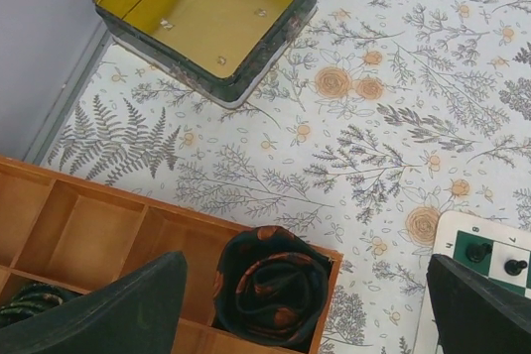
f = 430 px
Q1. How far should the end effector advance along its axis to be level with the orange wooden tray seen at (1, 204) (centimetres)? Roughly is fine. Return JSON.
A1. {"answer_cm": 18}

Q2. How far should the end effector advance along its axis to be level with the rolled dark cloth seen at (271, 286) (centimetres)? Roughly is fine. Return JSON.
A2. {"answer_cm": 9}

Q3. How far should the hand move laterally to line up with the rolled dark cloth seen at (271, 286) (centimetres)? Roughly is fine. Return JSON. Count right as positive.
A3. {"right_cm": -3}

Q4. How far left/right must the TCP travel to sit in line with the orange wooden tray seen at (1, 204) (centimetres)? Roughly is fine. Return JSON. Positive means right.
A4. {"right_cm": -29}

